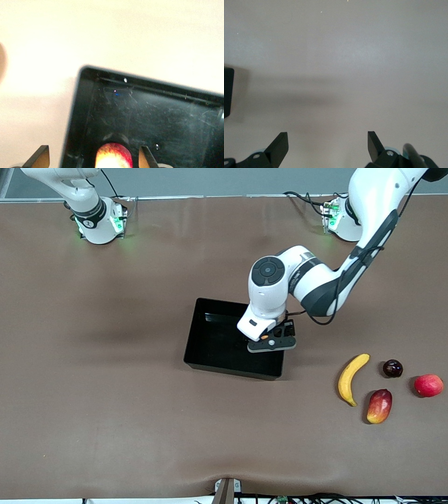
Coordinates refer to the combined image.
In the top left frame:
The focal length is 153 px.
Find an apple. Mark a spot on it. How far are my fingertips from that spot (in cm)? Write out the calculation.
Where the fingertips would meet: pixel (94, 154), depth ≈ 16.4 cm
Apple: pixel (113, 165), depth ≈ 24.7 cm
Ahead = object depth − fingertip depth = 24.7 − 16.4 = 8.3 cm
Right of the fingertips ≈ 2.6 cm
Down from the fingertips ≈ 5.0 cm
Straight-line distance = √(ahead² + right² + down²) = √(8.3² + 2.6² + 5.0²) = 10.0 cm
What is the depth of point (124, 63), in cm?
30.3
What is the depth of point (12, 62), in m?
0.333
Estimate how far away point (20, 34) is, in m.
0.327
